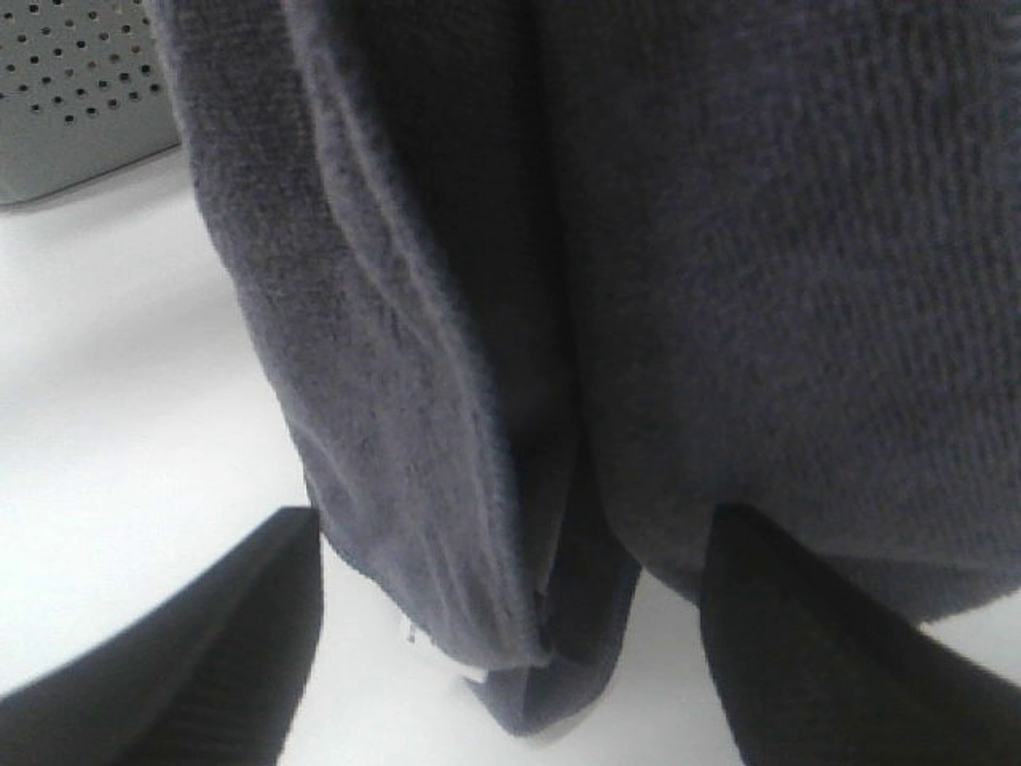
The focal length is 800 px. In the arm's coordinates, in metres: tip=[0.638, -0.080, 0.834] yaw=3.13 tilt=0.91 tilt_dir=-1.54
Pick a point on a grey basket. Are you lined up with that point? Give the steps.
Grey basket: pixel (83, 94)
Going straight down, the gripper lands at: (526, 677)
Offset right in the image ~ -0.179 m
Offset up in the image ~ 0.231 m
Image right, in the arm's axes = (cos(yaw), sin(yaw)) = (cos(3.13), sin(3.13)) = (-1.000, 0.012)
Image up, in the arm's axes = (-sin(yaw), cos(yaw)) = (-0.012, -1.000)
Move = offset right * image right + offset up * image up = -0.179 * (-1.000, 0.012) + 0.231 * (-0.012, -1.000) = (0.176, -0.233) m
Target = tip + move = (0.638, -0.080) + (0.176, -0.233) = (0.814, -0.313) m
Length of the move = sqrt(0.176**2 + (-0.233)**2) = 0.292 m
Lined up (within 0.02 m)? 0.292 >= 0.02, so no
